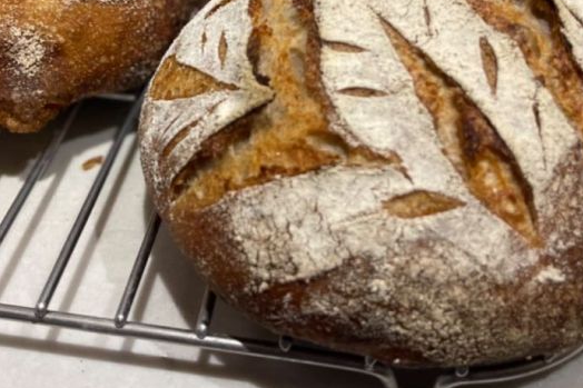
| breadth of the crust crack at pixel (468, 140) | 17 millimetres |
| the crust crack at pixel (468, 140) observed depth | 398 millimetres |
